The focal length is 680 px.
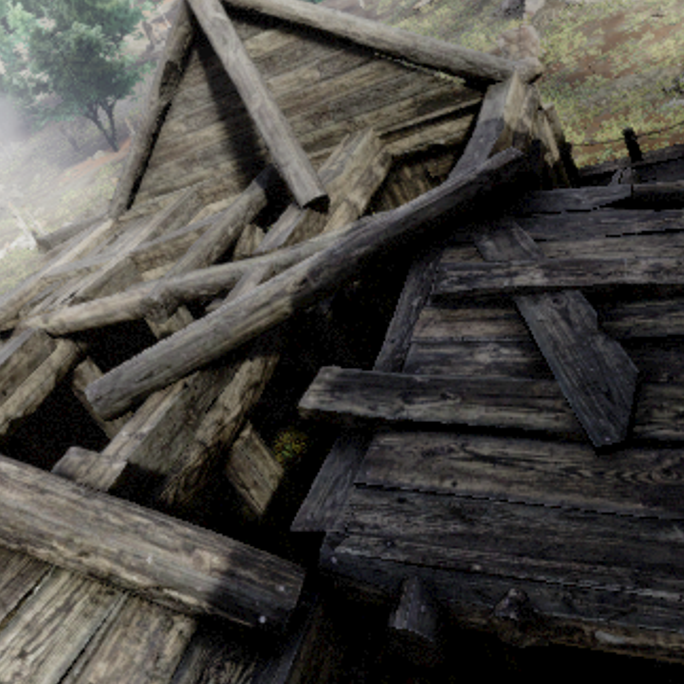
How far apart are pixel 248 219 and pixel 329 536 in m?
7.65

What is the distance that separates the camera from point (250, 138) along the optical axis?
40.9ft

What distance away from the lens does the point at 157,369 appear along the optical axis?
21.4ft

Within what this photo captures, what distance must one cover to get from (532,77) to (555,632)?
33.9 ft

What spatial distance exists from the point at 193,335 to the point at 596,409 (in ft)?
12.7

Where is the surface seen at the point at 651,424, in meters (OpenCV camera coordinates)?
(1.84, 0.49, 4.00)

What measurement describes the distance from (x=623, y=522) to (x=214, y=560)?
218 centimetres

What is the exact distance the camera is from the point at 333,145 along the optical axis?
1200 cm

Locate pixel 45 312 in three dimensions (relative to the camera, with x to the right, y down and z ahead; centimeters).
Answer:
(-475, -48, 1093)

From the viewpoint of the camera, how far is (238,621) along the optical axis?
351cm

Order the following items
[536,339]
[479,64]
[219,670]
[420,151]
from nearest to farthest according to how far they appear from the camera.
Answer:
1. [219,670]
2. [536,339]
3. [479,64]
4. [420,151]

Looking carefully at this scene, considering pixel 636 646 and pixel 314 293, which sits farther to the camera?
pixel 314 293

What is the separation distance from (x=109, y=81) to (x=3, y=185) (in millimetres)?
20645

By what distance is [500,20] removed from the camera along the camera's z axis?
2921cm

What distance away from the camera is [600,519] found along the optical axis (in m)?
3.62

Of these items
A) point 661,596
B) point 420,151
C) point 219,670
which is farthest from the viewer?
point 420,151

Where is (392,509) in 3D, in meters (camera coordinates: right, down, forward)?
(0.30, 0.99, 4.02)

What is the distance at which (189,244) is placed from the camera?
1100 centimetres

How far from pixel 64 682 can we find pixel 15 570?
74 centimetres

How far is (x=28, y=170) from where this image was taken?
70.3 m

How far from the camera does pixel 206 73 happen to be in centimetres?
1199

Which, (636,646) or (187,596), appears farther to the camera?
(187,596)

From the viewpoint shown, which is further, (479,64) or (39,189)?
(39,189)
